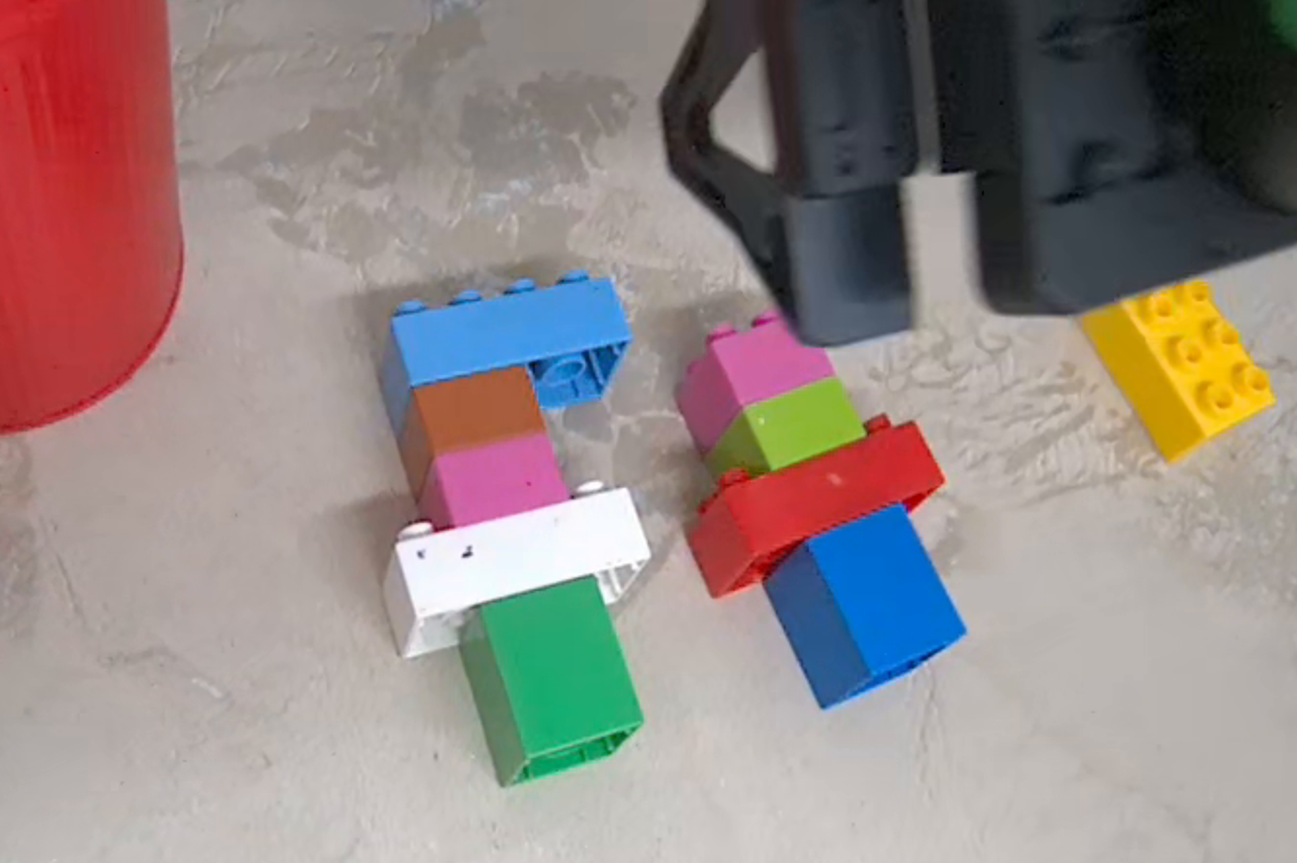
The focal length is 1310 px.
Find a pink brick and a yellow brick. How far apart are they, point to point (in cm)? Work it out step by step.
Pink brick: at (500, 477), depth ≈ 33.2 cm
Yellow brick: at (1175, 354), depth ≈ 40.3 cm
Difference in the image plane ≈ 21.2 cm
Depth difference = 40.3 − 33.2 = 7.1 cm
Total distance = √(difference in the image plane² + depth difference²) = √(21.2² + 7.1²) = 22.4 cm
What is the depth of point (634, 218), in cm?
40.2
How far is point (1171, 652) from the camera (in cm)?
39.5
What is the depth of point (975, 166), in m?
0.183
